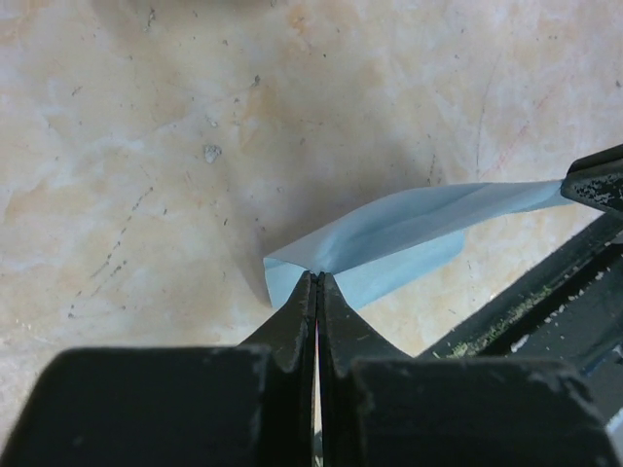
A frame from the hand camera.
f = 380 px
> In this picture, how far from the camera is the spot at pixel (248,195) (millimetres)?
Estimated at 194 millimetres.
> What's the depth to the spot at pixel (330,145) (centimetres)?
About 21 centimetres.
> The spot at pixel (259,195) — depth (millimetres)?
About 196 millimetres from the camera.
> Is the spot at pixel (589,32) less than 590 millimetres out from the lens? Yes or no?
yes
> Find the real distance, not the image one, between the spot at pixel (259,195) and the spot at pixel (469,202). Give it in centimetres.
Estimated: 10 centimetres.
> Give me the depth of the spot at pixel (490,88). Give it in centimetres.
25 centimetres, roughly.
